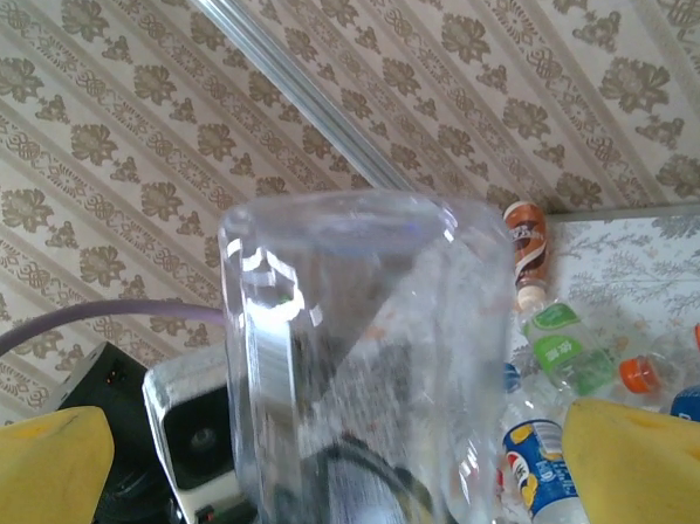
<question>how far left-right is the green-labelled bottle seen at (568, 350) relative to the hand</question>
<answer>Right by 22.9 centimetres.</answer>
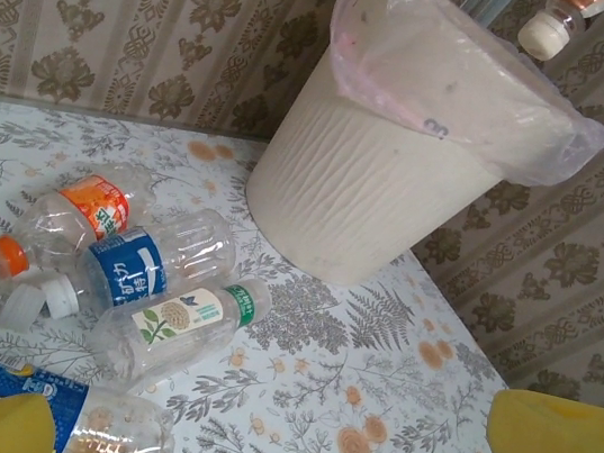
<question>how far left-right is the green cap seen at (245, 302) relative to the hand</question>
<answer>Left by 1.7 centimetres.</answer>
